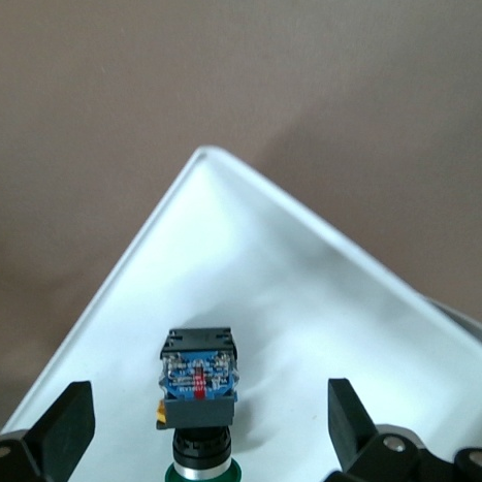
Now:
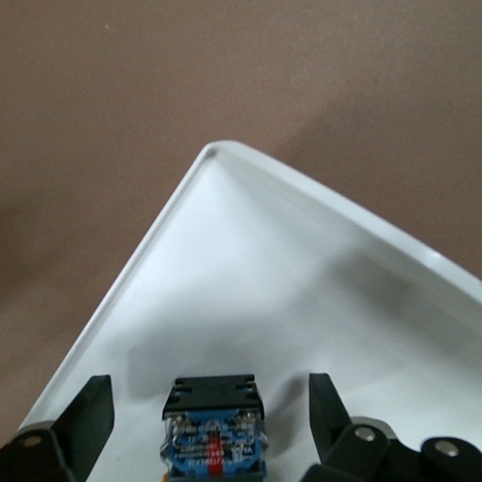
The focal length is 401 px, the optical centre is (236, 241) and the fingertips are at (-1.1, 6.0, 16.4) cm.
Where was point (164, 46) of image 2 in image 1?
[150, 83]
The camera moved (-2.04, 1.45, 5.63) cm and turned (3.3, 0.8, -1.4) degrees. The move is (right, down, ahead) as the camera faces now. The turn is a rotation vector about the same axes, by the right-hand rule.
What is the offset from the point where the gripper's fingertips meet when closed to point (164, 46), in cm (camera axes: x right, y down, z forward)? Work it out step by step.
Same point in image 1: (150, 83)
Lens distortion: small
Without the rotation = (150, 83) rotated by (-3.3, -0.8, 1.4) degrees = (150, 107)
Disparity in y = 107 - 46 = 61 px
Pixels from centre = 107 - 241 = -134 px
Depth = (focal length × move down - pixels from centre × move ahead) / disparity = (401 × 1.45 - (-134) × 5.63) / 61 = (581.45 - (-754.42)) / 61 = 1335.87 / 61 = 21.9 cm
Right of the camera = (x - centre x) × depth / focal length = (164 - 236) × 21.9 / 401 = -3.9 cm
Down from the camera = (y - centre y) × depth / focal length = (46 - 241) × 21.9 / 401 = -10.6 cm
Offset = (right, down, depth) - fingertips = (-3.9, -10.6, 21.9) - (-1.1, 6.0, 16.4) = (-2.8, -16.6, 5.5) cm
If I closed now, would that point be between the fingertips? no
